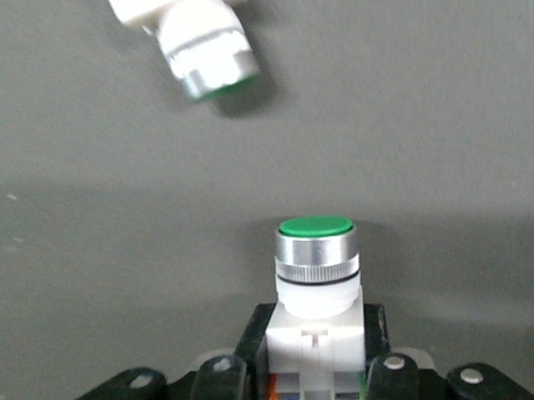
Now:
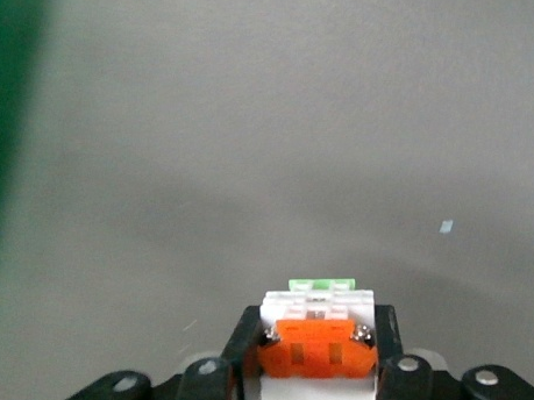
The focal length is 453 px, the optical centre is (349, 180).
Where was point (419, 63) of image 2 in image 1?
out of view
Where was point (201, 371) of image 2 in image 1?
on the gripper
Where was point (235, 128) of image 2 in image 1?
out of view
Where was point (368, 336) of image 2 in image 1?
moved
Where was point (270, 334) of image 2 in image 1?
moved
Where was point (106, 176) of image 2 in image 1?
out of view
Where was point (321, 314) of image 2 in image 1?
moved
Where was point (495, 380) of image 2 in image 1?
on the gripper
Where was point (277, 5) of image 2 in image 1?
out of view
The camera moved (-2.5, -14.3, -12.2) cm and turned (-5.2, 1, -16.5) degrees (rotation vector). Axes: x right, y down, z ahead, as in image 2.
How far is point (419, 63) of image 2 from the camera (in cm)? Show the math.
Match in image 1: out of view, so can't triangulate
Estimated depth ≈ 24.8 cm
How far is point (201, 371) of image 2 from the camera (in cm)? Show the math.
Match in image 1: it moves with the camera, so can't triangulate
Estimated depth ≈ 11.5 cm
